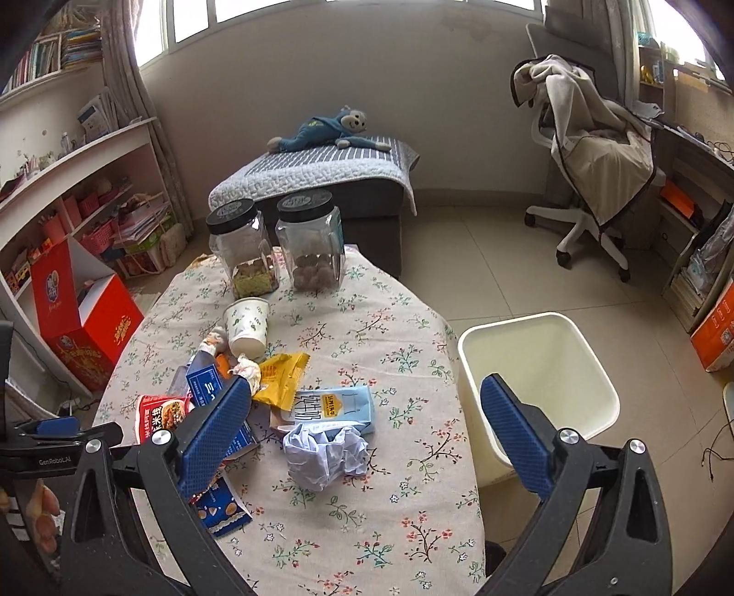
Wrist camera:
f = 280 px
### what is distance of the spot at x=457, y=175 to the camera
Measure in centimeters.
About 122.5 centimeters.

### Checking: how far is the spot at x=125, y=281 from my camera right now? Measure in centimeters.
About 105.4 centimeters.

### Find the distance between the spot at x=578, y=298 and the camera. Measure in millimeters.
About 856 millimeters.

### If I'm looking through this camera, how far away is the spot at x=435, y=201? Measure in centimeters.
About 131.2 centimeters.

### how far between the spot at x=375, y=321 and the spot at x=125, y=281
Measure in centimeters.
About 140.0 centimeters.

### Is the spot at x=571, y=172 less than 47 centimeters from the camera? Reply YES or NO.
NO.

